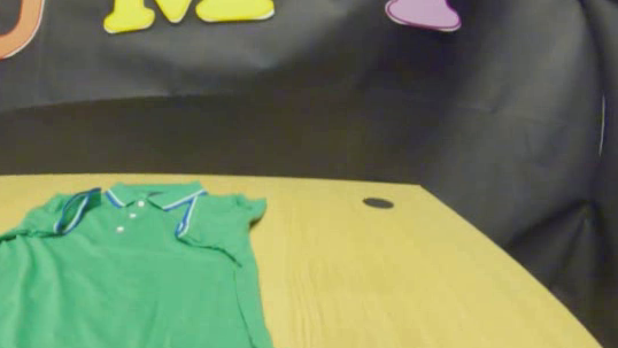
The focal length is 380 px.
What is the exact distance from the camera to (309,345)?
266 millimetres

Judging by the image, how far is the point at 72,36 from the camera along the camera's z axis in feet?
2.086

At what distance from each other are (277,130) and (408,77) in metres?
0.291

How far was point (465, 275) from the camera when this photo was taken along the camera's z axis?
414mm

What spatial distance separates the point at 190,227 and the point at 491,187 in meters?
0.616

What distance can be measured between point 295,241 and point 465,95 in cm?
51.1

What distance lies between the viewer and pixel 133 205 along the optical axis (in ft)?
1.683

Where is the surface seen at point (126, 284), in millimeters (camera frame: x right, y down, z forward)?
(-172, 118, 306)

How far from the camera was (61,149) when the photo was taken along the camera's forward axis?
0.683m

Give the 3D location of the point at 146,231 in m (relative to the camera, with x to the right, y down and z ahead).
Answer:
(-0.204, 0.080, 0.427)

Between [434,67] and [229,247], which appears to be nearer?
[229,247]

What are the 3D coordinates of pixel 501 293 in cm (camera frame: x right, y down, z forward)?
(24.0, 13.9, 37.4)

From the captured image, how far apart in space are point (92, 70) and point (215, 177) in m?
0.373

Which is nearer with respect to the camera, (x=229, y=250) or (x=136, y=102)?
(x=229, y=250)

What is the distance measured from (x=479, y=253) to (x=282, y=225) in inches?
11.52

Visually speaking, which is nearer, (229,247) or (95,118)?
(229,247)

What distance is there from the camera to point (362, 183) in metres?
0.772

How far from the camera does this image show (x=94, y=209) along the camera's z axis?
1.585 ft

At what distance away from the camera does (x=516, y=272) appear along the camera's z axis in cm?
42.9

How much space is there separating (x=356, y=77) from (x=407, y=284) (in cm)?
45.7

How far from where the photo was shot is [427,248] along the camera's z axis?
479 millimetres
